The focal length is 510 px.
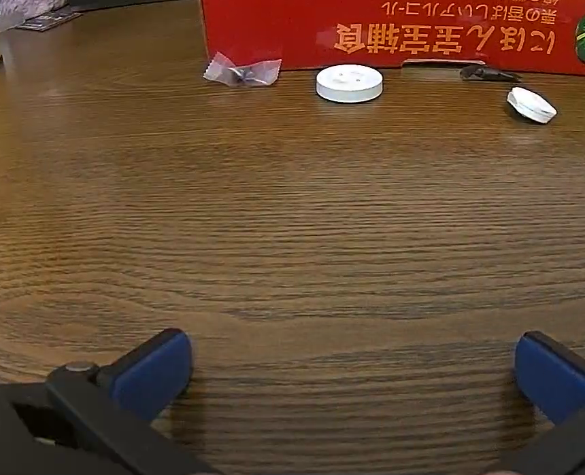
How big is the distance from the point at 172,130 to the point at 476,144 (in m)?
0.167

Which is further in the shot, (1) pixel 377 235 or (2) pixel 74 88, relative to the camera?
(2) pixel 74 88

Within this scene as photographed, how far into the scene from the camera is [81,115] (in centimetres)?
30.8

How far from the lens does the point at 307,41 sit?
0.314 m

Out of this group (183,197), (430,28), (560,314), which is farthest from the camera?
(430,28)

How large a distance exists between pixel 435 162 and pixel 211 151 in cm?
11.3

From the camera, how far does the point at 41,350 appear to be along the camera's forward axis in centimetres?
16.6

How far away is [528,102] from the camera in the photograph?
0.257m

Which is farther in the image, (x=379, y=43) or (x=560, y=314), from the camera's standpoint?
(x=379, y=43)

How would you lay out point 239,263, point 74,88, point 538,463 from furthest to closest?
point 74,88 > point 239,263 > point 538,463

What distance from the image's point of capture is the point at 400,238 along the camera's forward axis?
19.8cm

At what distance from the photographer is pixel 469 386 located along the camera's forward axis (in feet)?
0.474

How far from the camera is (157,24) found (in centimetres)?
45.8

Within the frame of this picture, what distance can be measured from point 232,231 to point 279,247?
0.075 ft

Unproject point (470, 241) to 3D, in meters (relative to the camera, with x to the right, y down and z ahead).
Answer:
(0.071, 0.002, 0.194)

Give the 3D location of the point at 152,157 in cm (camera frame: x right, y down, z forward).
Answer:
(-7.4, -4.1, 25.8)

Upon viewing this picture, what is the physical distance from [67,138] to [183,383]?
206 millimetres

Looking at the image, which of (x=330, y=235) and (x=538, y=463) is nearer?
(x=538, y=463)

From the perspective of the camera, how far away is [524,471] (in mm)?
61

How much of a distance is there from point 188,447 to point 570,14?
0.338m

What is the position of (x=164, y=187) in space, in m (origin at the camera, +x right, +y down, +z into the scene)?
(-0.061, -0.023, 0.236)

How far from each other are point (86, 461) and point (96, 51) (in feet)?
1.385

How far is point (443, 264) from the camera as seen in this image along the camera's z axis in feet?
0.608
